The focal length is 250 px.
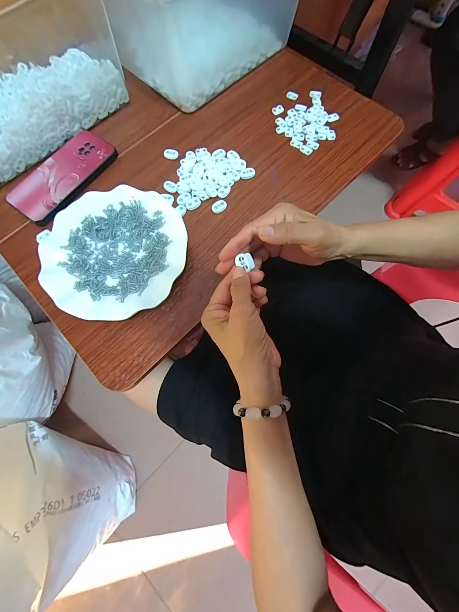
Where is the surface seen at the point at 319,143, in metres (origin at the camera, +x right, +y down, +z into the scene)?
(0.139, -0.252, 0.389)

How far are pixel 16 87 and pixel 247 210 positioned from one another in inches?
16.98

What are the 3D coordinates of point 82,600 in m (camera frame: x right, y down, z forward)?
(-0.382, 0.766, 0.655)

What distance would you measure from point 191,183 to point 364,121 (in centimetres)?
29.2

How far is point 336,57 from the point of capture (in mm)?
495

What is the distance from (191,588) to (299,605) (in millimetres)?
707

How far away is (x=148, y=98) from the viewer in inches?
17.00

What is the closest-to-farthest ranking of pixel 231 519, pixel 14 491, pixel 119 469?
pixel 231 519 → pixel 14 491 → pixel 119 469

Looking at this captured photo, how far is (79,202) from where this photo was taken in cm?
34.8

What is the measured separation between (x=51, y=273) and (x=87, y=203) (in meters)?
0.108

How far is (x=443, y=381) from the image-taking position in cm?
34.2

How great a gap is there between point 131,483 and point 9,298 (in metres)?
0.558

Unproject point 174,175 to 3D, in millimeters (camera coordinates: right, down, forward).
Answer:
(-82, -197, 379)

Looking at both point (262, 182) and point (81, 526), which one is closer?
point (262, 182)

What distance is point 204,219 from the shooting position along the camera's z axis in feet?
1.175

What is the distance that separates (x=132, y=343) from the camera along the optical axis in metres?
0.310

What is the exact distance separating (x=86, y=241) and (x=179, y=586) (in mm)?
882

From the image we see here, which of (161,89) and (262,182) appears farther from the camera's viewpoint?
(161,89)

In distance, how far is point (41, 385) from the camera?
2.023ft

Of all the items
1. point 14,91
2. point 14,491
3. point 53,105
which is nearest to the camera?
point 53,105

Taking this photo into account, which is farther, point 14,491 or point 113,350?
point 14,491

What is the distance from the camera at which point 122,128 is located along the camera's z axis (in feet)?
1.392

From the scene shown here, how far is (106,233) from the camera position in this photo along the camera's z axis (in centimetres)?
34.6
